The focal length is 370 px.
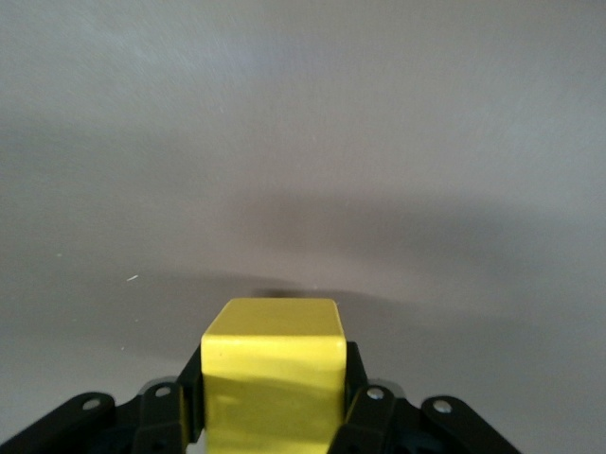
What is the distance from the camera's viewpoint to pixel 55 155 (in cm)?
17.7

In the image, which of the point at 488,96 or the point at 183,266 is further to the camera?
the point at 183,266

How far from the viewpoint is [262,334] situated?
13.4cm

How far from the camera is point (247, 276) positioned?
194 mm

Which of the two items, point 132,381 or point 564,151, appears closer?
point 564,151

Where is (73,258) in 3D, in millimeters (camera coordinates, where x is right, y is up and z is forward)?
(-122, -16, 191)

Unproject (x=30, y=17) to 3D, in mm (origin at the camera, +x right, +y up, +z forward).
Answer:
(-122, 94, 162)

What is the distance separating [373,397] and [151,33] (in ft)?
0.572

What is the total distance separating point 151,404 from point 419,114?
160mm

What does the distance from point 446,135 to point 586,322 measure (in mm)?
133

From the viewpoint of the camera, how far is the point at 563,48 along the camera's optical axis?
16.5 centimetres

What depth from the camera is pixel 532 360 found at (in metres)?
0.207

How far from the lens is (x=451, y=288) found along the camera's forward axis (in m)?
0.195

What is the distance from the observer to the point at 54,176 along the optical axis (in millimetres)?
180

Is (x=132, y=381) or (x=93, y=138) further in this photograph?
(x=132, y=381)

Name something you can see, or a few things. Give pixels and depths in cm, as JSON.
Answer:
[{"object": "yellow block", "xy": [274, 379], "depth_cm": 13.1}]

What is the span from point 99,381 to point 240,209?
134 millimetres

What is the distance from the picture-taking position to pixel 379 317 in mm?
200
